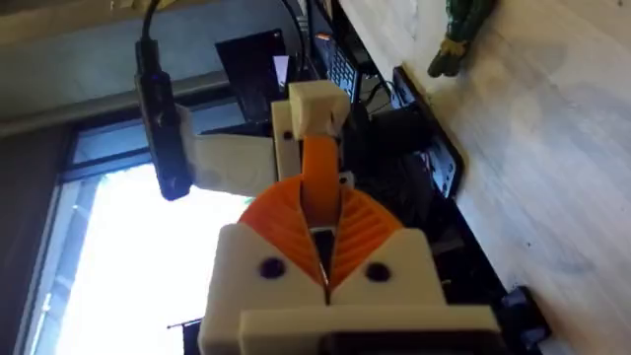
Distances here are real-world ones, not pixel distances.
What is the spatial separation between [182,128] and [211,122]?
3.057 m

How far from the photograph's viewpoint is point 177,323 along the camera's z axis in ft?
8.416

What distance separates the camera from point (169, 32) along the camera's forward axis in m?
2.974

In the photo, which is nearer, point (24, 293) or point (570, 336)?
point (570, 336)

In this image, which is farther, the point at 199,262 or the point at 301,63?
the point at 199,262

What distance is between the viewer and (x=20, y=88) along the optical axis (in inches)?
111.04

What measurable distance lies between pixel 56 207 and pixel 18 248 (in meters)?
0.375

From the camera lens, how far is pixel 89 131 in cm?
297.4

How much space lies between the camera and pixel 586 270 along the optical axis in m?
0.257

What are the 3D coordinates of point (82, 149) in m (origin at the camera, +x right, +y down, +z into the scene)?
(-1.978, -0.188, 3.001)

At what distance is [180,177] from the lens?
0.342 metres

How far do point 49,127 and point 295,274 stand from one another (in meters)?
3.508

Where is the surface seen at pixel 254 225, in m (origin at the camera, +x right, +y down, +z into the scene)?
(-0.029, 0.024, 0.159)

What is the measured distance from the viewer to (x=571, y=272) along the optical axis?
10.74 inches

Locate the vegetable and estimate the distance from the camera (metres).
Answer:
(458, 32), 0.313 metres

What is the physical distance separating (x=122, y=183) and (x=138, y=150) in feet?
1.007

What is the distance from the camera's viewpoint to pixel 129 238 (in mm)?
2792

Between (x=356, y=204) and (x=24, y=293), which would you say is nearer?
(x=356, y=204)
